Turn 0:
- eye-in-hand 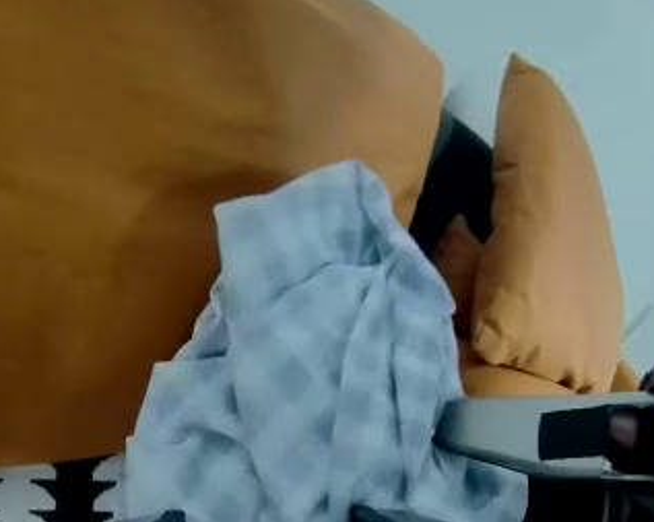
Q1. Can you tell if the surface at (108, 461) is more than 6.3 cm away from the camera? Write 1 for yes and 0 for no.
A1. 1

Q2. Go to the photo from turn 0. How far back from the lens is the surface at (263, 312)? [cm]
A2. 10.0 cm

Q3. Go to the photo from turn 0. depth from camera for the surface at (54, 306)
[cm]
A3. 9.8 cm

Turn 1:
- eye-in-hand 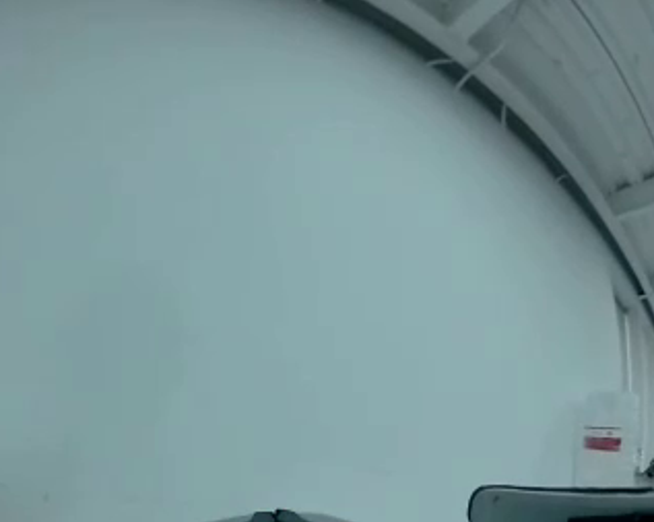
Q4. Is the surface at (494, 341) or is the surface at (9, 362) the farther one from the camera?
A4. the surface at (494, 341)

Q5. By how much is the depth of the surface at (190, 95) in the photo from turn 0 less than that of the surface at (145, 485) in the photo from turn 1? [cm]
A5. 21.8 cm

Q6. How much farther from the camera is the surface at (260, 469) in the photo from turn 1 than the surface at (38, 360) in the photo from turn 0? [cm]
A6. 37.0 cm

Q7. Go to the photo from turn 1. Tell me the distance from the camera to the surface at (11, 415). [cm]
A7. 27.8 cm

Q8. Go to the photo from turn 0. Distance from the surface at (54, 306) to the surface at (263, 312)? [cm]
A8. 8.9 cm

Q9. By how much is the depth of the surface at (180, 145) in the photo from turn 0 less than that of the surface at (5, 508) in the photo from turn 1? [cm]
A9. 7.6 cm

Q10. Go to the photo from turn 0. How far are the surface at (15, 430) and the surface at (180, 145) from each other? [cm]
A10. 15.1 cm

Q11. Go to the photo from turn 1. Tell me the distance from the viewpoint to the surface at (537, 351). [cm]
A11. 110.0 cm

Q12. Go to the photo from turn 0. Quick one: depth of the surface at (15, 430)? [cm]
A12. 8.0 cm

